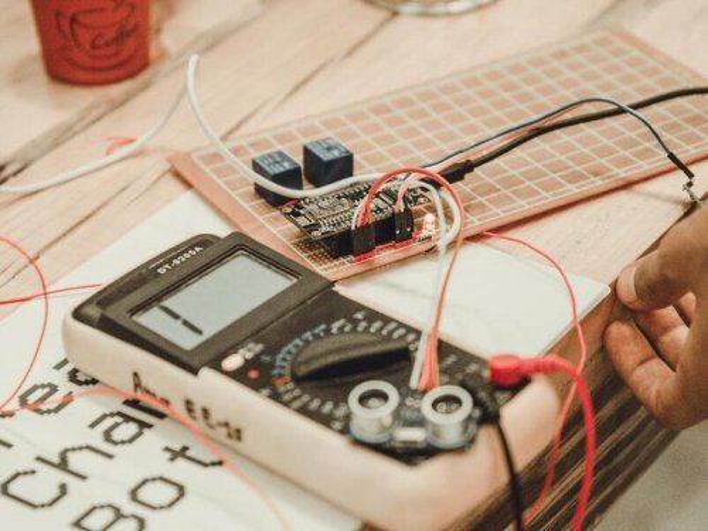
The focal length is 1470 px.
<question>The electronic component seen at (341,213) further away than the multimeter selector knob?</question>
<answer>yep</answer>
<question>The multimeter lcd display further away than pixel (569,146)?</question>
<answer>nope</answer>
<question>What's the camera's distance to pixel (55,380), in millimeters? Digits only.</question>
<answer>546</answer>
